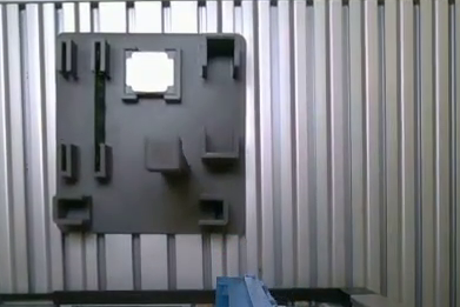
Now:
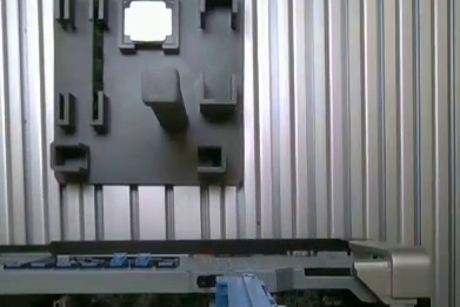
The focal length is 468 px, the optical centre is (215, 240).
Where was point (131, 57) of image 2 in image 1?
[132, 106]
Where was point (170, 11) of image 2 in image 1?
[171, 61]
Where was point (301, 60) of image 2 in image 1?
[303, 108]
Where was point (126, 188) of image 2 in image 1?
[128, 236]
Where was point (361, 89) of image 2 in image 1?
[363, 138]
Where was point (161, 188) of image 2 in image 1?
[163, 236]
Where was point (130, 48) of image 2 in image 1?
[131, 99]
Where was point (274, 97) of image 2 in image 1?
[276, 145]
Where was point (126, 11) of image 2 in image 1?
[128, 61]
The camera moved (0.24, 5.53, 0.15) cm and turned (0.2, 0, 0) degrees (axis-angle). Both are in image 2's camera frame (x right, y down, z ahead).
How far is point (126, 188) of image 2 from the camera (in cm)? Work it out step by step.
Match in image 1: (128, 236)
Lens distortion: small
Without the rotation = (128, 236) rotated by (-0.2, 0, 0) degrees = (128, 238)
Shift in y = 238 - 188 = 50 px
Pixels from centre = 238 - 240 = -2 px
Depth = (focal length * move down - pixels from centre * move ahead) / shift = (468 * 5.53 - (-2) * 0.15) / 50 = (2588.04 - (-0.3)) / 50 = 2588.34 / 50 = 51.8 cm
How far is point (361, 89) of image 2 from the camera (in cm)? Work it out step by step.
Match in image 1: (363, 138)
Lens distortion: small
Without the rotation = (363, 138) rotated by (-0.2, 0, 0) degrees = (363, 140)
Shift in y = 140 - 89 = 51 px
Pixels from centre = 140 - 240 = -100 px
Depth = (focal length * move down - pixels from centre * move ahead) / shift = (468 * 5.53 - (-100) * 0.15) / 51 = (2588.04 - (-15)) / 51 = 2603.04 / 51 = 51.0 cm
